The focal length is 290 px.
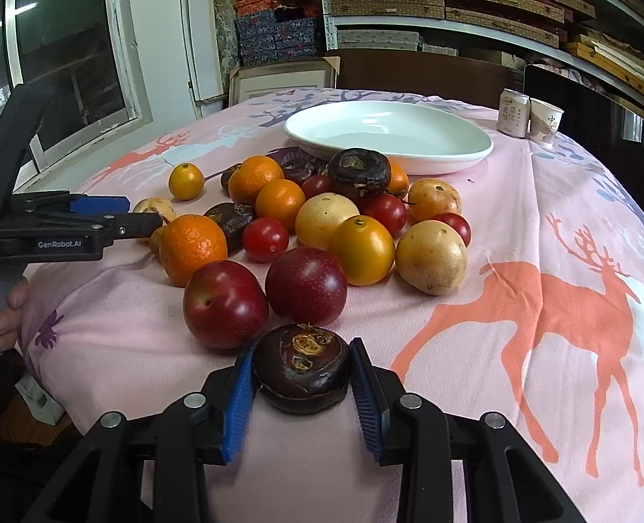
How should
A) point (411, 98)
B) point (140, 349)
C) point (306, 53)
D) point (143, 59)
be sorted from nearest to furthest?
point (140, 349)
point (411, 98)
point (143, 59)
point (306, 53)

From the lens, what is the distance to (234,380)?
8.4cm

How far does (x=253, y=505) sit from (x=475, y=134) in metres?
0.41

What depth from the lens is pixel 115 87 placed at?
0.95m

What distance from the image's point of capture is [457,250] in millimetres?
139

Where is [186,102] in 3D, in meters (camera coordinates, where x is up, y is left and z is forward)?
(0.879, 0.720, 1.275)

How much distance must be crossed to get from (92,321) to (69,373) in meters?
0.04

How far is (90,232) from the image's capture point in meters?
0.12

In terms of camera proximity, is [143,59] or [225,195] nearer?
[225,195]

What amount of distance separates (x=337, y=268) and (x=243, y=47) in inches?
73.24

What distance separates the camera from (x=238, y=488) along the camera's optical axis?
0.07m

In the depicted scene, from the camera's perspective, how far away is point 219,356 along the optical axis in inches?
4.87

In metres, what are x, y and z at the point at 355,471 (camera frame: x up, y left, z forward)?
(-0.073, -0.013, 0.081)

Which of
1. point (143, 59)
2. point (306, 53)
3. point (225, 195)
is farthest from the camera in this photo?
point (306, 53)

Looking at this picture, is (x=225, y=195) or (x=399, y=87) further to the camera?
(x=399, y=87)

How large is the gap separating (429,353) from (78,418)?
171 millimetres

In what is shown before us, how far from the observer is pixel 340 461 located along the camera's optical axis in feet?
0.28

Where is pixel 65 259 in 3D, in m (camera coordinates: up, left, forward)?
(0.003, 0.140, 0.112)

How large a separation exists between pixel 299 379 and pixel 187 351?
0.06 m

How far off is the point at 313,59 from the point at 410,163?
4.329 feet

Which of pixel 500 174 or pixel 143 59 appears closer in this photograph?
pixel 500 174

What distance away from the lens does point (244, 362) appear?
9.7 centimetres

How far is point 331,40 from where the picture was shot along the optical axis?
1.14 metres
